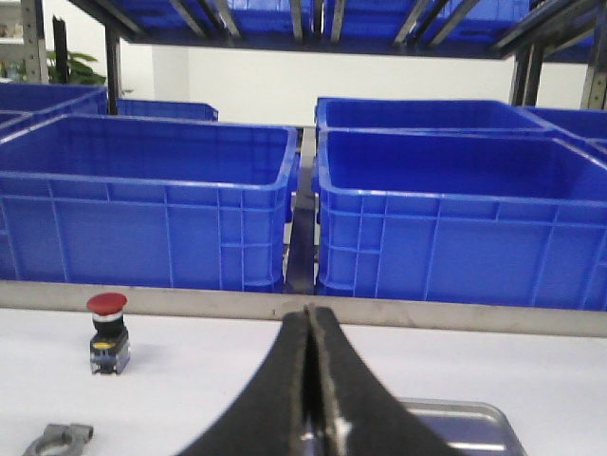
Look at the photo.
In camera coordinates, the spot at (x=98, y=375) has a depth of 48 cm.
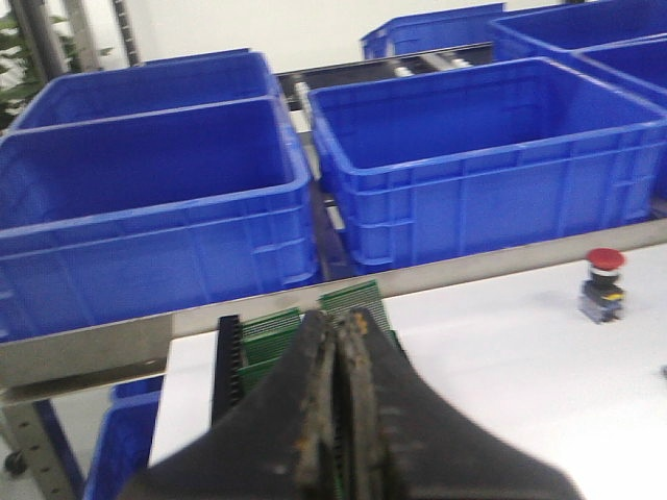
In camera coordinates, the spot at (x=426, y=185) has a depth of 61 cm.
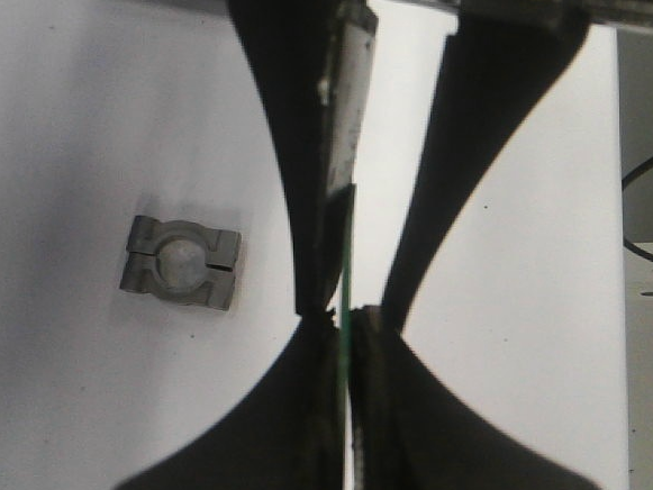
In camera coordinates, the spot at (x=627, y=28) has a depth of 9 cm.
